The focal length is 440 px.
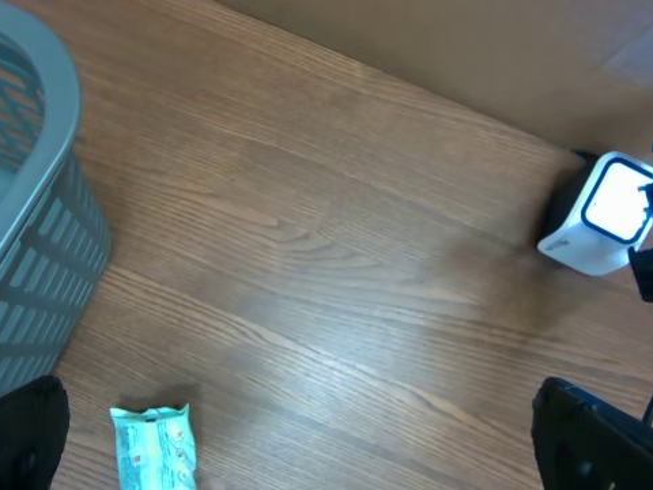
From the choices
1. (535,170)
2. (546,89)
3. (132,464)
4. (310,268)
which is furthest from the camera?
(535,170)

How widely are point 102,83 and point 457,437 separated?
585 mm

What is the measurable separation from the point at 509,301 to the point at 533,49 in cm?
29.2

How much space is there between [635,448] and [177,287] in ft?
1.499

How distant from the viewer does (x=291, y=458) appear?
0.449 m

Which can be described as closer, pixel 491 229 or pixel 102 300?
pixel 102 300

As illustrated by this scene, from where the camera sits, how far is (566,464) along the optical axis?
0.265 feet

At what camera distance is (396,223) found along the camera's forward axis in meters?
0.547

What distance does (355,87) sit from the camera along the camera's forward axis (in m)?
0.592

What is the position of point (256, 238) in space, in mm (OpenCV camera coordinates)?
(-82, -7, 507)

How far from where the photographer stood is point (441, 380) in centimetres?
50.3

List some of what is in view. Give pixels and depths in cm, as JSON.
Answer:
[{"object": "scanner", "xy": [604, 215], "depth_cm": 52.5}, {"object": "teal packet", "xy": [150, 449], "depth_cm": 39.7}]

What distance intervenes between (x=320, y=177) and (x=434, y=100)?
203 mm

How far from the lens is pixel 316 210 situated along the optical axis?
1.743 feet

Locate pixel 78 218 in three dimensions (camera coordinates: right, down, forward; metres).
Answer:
(-0.185, -0.020, 0.316)

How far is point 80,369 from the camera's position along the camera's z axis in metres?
0.431

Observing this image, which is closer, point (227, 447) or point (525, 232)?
point (227, 447)

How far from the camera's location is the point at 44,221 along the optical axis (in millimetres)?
263
